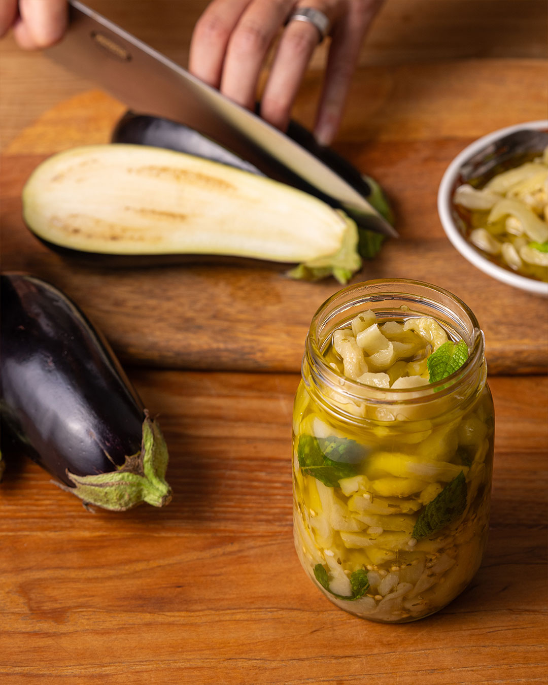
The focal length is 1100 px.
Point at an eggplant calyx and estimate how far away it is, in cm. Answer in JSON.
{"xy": [130, 477], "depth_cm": 46.7}
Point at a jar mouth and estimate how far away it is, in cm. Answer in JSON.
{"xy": [407, 299], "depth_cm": 42.6}
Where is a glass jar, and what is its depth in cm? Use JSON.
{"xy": [391, 465], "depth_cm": 39.3}
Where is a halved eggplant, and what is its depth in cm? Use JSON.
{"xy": [181, 210], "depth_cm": 58.8}
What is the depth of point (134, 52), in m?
0.601
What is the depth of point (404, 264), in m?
0.584
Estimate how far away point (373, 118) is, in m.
0.673
